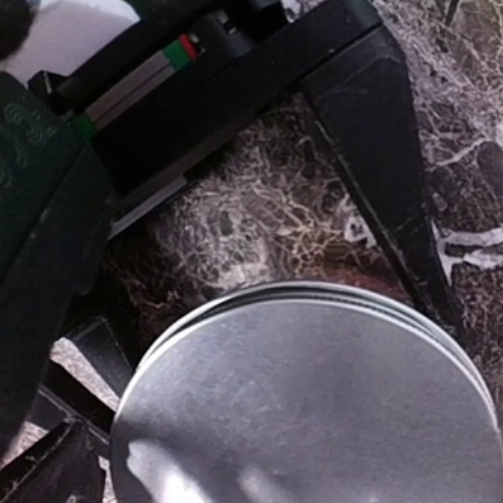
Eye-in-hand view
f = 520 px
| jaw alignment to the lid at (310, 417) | left: 0.0 cm, then up: 1.0 cm |
